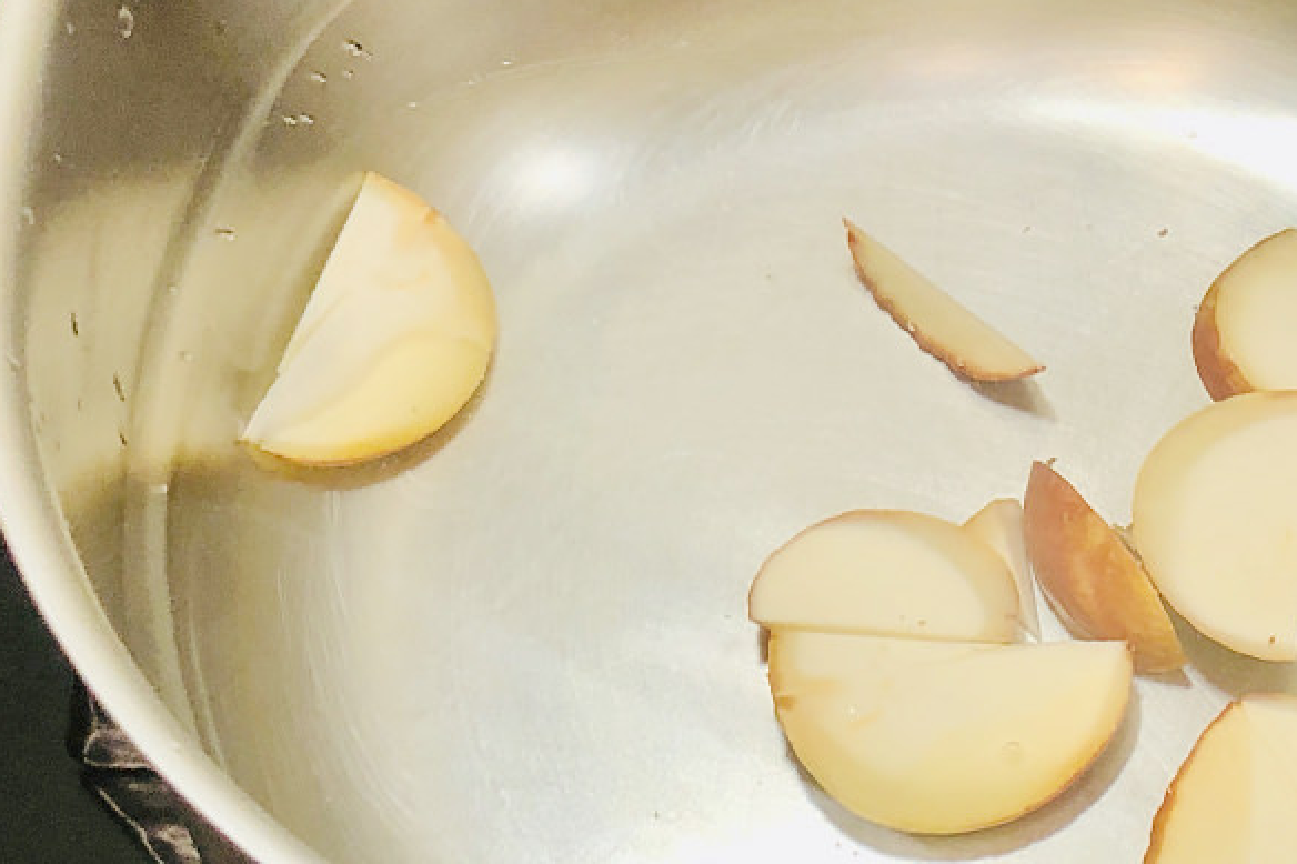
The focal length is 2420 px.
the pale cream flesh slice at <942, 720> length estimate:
1.3 in
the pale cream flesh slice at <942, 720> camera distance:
9.1 in
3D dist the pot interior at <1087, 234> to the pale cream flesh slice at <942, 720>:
2.8 in
